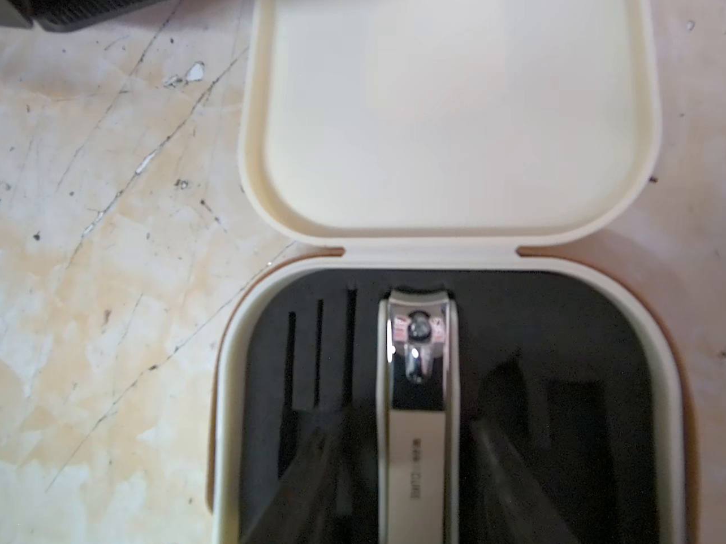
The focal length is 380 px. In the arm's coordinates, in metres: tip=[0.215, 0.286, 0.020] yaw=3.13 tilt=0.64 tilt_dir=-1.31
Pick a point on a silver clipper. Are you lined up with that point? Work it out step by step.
Silver clipper: at (419, 366)
Going straight down, the gripper lands at: (399, 460)
Offset right in the image ≈ 0.006 m
Offset up in the image ≈ 0.022 m
Image right, in the arm's axes = (cos(yaw), sin(yaw)) = (cos(3.13), sin(3.13)) = (-1.000, 0.012)
Image up, in the arm's axes = (-sin(yaw), cos(yaw)) = (-0.012, -1.000)
Move = offset right · image right + offset up · image up = 0.006 · (-1.000, 0.012) + 0.022 · (-0.012, -1.000) = (-0.006, -0.022) m
Goal = tip + move = (0.215, 0.286) + (-0.006, -0.022) = (0.209, 0.264) m
Distance to move = √((-0.006)² + (-0.022)²) = 0.023 m
Lined up (within 0.02 m)? 0.023 ≥ 0.02, so no
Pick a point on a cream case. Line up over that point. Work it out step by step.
Cream case: at (668, 409)
Going straight down, the gripper lands at: (399, 460)
Offset right in the image ≈ 0.067 m
Offset up in the image ≈ 0.012 m
Image right, in the arm's axes = (cos(yaw), sin(yaw)) = (cos(3.13), sin(3.13)) = (-1.000, 0.012)
Image up, in the arm's axes = (-sin(yaw), cos(yaw)) = (-0.012, -1.000)
Move = offset right · image right + offset up · image up = 0.067 · (-1.000, 0.012) + 0.012 · (-0.012, -1.000) = (-0.067, -0.011) m
Goal = tip + move = (0.215, 0.286) + (-0.067, -0.011) = (0.148, 0.275) m
Distance to move = √((-0.067)² + (-0.011)²) = 0.068 m
Already lined up (within 0.02 m)? 0.068 ≥ 0.02, so no
